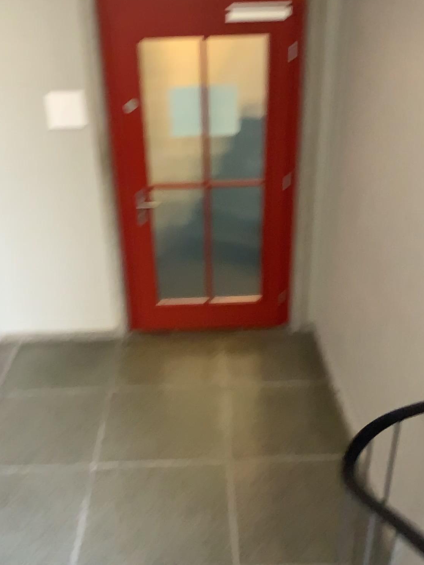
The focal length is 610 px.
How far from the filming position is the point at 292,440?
336 cm

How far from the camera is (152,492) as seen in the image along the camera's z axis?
305cm

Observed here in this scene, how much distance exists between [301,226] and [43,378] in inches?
78.5

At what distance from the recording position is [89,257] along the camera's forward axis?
4.14m

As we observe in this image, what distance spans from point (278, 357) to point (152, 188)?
1.42 meters

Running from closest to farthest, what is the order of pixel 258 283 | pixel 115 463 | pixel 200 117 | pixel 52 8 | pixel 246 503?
pixel 246 503 → pixel 115 463 → pixel 52 8 → pixel 200 117 → pixel 258 283

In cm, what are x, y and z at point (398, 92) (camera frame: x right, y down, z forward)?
(73, -75, 242)

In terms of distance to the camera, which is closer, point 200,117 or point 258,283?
point 200,117

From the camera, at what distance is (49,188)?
3908mm

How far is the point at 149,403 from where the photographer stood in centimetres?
371

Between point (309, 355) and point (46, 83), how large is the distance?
241cm

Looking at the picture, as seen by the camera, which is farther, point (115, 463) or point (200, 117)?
point (200, 117)

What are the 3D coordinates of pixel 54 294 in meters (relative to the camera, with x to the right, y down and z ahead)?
(-1.10, 0.09, 4.24)

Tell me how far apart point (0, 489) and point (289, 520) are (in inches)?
58.2

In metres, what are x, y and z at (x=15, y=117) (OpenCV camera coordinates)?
(-1.19, -1.00, 3.70)

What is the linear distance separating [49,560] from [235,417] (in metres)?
1.32

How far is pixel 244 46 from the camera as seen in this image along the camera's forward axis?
364 centimetres

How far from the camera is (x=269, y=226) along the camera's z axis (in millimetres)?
4097

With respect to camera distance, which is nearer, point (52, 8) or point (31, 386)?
point (52, 8)

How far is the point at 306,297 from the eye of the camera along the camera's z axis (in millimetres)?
4227

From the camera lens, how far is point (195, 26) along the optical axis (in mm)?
3580

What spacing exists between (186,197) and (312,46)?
1198mm

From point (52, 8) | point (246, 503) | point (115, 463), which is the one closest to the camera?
point (246, 503)
